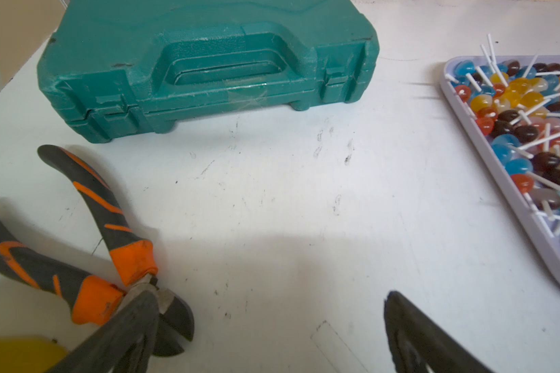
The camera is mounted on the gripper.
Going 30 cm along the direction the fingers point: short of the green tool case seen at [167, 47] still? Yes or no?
no
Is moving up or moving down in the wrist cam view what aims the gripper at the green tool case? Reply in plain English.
Should be up.
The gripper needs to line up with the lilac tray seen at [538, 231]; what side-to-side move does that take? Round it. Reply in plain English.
17 cm right to line up with the lilac tray.
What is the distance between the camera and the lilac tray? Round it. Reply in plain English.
The camera is 14 cm from the lilac tray.
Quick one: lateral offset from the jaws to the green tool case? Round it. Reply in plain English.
It comes to 8 cm left.
